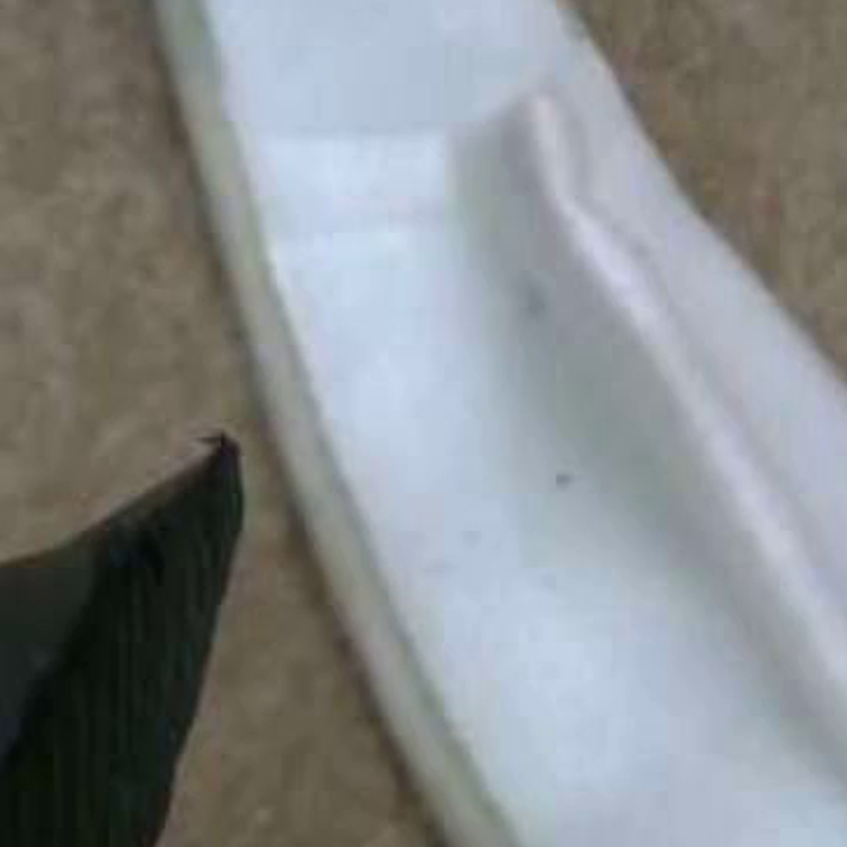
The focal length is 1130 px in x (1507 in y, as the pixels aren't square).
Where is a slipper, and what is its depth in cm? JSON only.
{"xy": [715, 706], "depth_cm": 19.1}
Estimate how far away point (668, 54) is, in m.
0.278
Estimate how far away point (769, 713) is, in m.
0.192
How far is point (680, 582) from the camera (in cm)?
19.6
